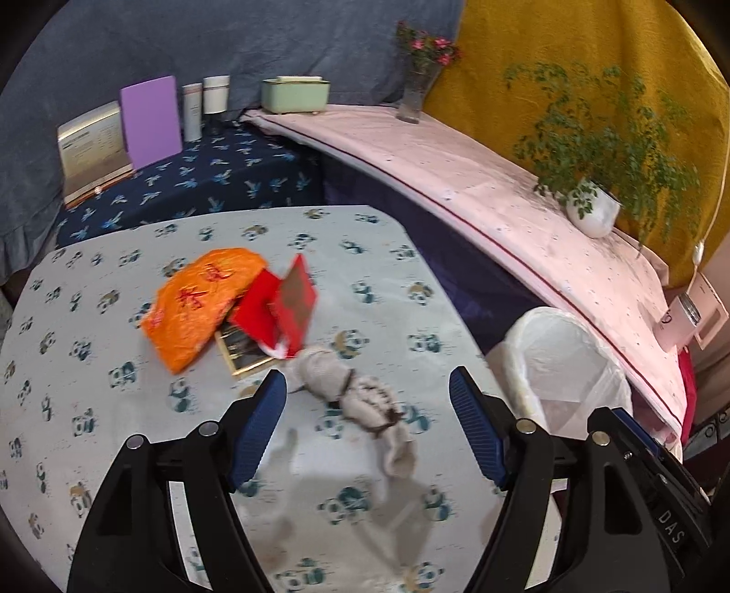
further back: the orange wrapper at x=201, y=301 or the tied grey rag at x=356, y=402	the orange wrapper
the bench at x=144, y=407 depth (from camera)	17.2 centimetres
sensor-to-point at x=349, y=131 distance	65.5 centimetres
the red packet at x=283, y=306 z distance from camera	21.9 centimetres
